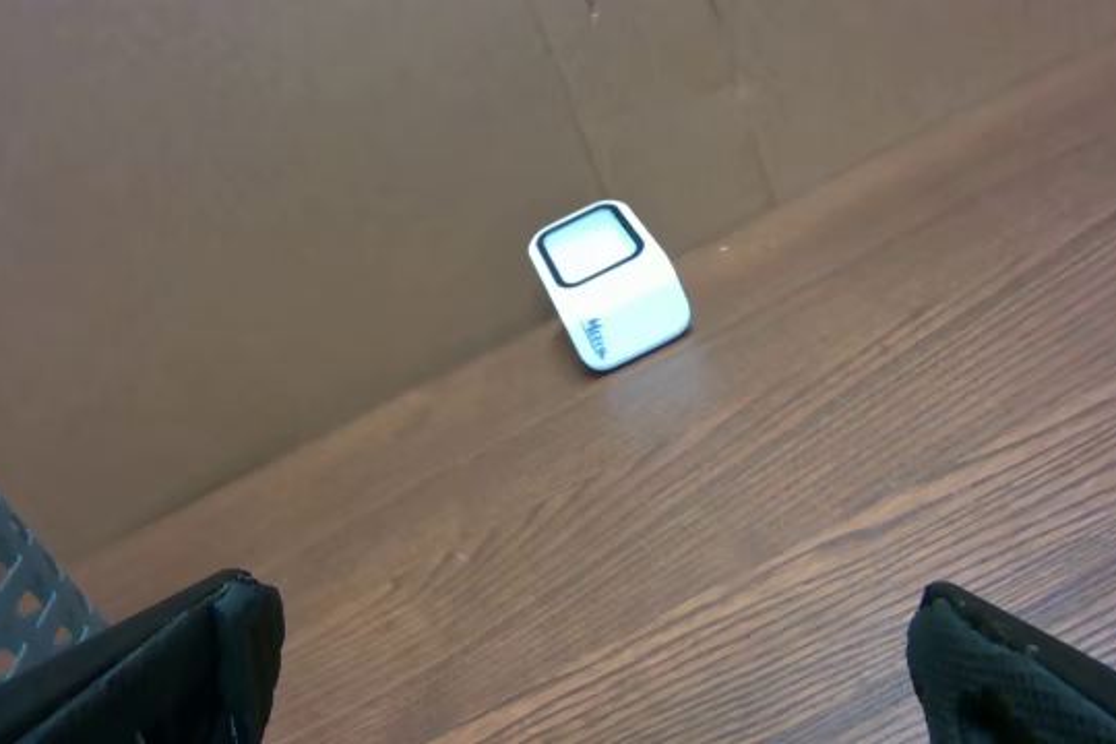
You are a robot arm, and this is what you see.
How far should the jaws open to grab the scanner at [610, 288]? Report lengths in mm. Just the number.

90

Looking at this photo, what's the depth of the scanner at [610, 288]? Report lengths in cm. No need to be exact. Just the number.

48

